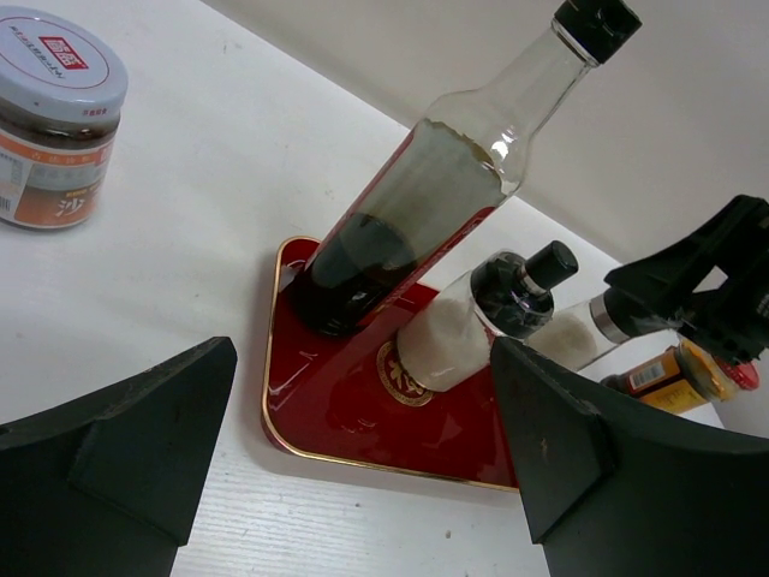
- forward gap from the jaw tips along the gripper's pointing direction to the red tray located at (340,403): 60 millimetres.
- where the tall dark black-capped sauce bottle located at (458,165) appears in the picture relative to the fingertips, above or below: Above.
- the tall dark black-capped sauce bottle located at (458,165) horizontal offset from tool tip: 45 millimetres to the right.
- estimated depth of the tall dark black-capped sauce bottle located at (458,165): 230 millimetres.
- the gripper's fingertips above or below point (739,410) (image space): Above.
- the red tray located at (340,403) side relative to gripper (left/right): Left.
